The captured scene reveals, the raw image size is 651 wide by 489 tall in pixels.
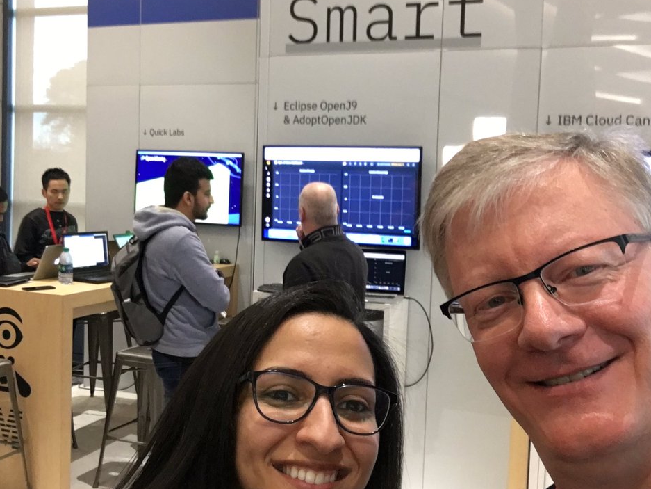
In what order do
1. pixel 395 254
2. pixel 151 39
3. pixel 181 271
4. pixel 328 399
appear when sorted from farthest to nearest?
pixel 151 39
pixel 395 254
pixel 181 271
pixel 328 399

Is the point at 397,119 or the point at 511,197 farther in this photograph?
the point at 397,119

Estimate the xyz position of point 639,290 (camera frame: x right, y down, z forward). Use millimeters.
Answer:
(373, 54, 821)

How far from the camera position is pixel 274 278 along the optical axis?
4.38 meters

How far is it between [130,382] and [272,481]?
17.7 feet

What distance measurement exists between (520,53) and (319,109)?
3.95 ft

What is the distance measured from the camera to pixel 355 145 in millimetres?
4138

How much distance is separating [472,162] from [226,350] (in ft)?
1.78

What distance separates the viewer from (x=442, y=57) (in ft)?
12.8

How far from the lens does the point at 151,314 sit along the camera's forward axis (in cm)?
332

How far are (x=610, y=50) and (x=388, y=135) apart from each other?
4.15ft

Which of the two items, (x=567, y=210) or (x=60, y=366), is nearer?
(x=567, y=210)

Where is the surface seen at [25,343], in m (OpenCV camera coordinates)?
(-1.65, 0.54, 3.74)

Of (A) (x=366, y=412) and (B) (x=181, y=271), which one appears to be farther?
(B) (x=181, y=271)

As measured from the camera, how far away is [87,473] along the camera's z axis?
4.28 m

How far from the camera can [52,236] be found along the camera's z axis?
5661mm

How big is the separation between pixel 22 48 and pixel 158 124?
3.22 m

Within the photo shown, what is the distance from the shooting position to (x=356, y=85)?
411 centimetres

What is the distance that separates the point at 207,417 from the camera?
115cm

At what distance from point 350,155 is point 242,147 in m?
1.58

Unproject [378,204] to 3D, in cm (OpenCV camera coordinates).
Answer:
(32, -24, 409)

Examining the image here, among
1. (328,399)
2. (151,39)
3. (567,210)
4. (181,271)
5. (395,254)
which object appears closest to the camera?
(567,210)

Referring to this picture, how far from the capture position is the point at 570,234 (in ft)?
2.74
